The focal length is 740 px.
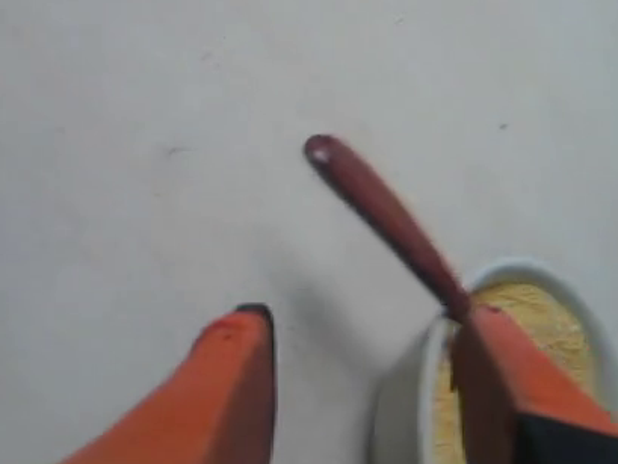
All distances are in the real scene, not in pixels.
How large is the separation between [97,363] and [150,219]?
4.8 cm

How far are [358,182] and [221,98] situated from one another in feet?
0.267

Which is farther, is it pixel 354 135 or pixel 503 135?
pixel 503 135

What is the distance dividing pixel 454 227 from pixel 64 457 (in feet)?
0.630

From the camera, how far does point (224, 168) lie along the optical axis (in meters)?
0.271

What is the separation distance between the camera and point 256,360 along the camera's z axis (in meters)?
0.101

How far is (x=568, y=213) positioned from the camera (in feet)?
1.315

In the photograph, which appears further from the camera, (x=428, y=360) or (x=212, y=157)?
(x=212, y=157)

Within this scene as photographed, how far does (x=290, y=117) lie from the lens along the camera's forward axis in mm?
297

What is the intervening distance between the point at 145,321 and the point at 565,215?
9.85 inches

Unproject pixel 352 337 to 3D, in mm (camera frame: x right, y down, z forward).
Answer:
(17, 40, 287)

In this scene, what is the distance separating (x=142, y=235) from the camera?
0.806 feet

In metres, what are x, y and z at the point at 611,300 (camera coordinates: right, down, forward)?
(0.165, 0.037, 0.403)

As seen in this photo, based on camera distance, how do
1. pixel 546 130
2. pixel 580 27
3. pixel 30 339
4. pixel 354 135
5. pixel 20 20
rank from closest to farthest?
1. pixel 30 339
2. pixel 20 20
3. pixel 354 135
4. pixel 546 130
5. pixel 580 27

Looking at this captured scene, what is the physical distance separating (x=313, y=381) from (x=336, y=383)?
10 millimetres

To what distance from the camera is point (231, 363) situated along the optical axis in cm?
9.7

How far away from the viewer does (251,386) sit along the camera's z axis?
0.101 m

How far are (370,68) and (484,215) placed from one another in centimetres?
9.0

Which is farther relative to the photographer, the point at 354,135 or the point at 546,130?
the point at 546,130

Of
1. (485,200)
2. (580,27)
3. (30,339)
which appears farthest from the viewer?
(580,27)

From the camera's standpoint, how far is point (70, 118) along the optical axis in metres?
0.241

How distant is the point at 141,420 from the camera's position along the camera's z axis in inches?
3.35

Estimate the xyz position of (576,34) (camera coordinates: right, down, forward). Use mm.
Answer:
(172, -127, 461)
